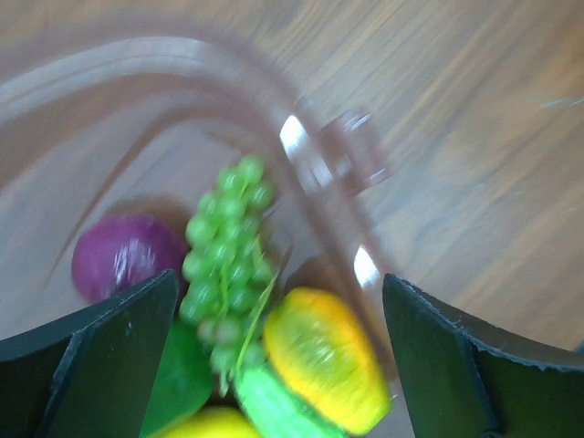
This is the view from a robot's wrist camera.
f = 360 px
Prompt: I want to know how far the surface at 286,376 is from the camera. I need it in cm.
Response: Around 22.8 centimetres.

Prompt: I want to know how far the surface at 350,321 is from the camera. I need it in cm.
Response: Around 23.7 centimetres.

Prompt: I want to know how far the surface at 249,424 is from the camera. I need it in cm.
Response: Around 25.4 centimetres.

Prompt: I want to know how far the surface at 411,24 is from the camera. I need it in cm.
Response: Around 28.4 centimetres.

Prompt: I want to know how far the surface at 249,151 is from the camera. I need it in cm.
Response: Around 28.6 centimetres.

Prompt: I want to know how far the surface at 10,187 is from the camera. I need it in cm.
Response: Around 28.6 centimetres.

